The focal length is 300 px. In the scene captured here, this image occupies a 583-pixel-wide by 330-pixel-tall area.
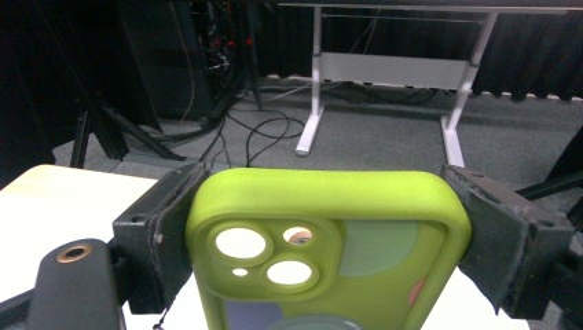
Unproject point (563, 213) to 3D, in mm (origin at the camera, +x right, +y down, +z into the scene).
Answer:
(1115, 203, 1217)

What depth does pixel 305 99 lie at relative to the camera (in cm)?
200.2

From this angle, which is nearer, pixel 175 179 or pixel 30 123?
pixel 175 179

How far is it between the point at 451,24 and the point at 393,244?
1969mm

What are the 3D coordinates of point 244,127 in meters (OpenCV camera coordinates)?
(-0.278, -0.220, 1.780)

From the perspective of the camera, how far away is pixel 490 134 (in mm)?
1673

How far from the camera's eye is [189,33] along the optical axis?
1363mm

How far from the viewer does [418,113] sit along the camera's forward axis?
183.8 centimetres

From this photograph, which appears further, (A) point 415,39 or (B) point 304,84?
(B) point 304,84

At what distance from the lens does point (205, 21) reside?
1764mm

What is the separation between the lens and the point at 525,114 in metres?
1.804

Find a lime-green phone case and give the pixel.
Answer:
(330, 253)

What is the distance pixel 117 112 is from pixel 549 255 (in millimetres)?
1677

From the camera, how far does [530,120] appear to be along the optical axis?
1762mm

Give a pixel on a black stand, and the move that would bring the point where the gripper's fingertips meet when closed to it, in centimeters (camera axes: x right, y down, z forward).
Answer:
(103,129), offset (-91.5, -17.3, 132.7)

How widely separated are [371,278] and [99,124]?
1.645 meters

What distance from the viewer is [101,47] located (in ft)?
4.134

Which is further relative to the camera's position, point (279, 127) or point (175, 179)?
point (279, 127)

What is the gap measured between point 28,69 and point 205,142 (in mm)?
793
